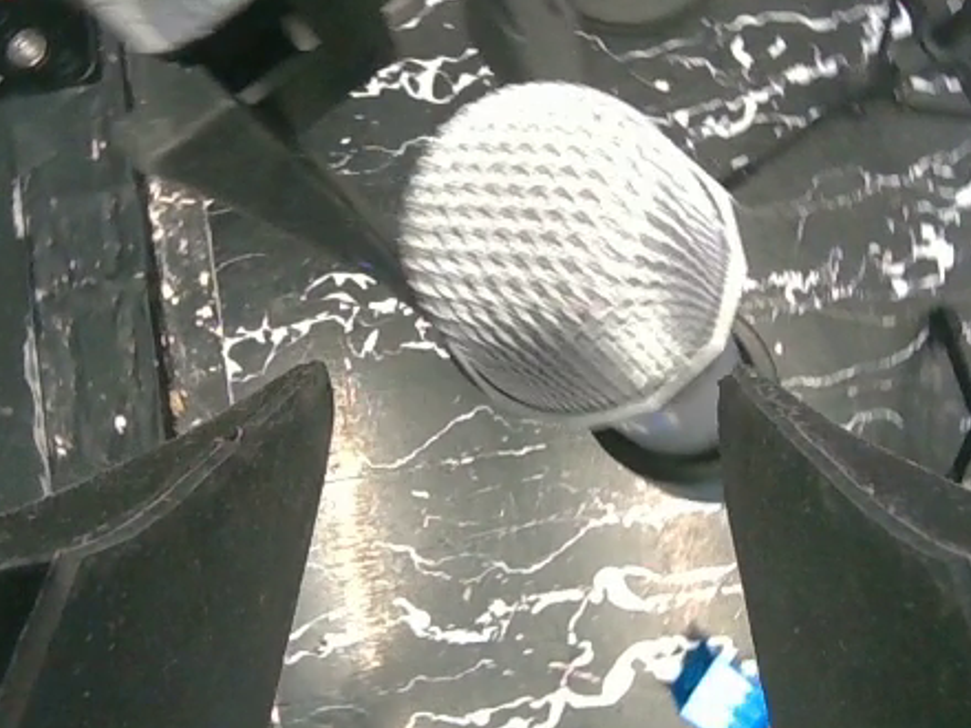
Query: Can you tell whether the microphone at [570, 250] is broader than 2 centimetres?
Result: yes
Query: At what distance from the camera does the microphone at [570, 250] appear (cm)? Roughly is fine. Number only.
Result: 12
